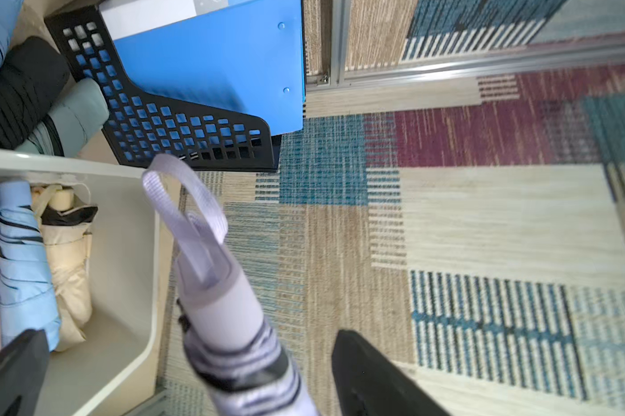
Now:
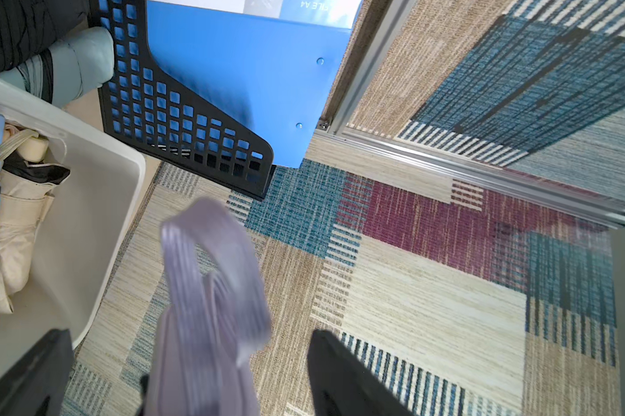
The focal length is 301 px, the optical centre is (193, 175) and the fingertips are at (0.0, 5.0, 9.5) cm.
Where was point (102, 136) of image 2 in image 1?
[117, 167]
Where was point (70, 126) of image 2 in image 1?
[84, 168]
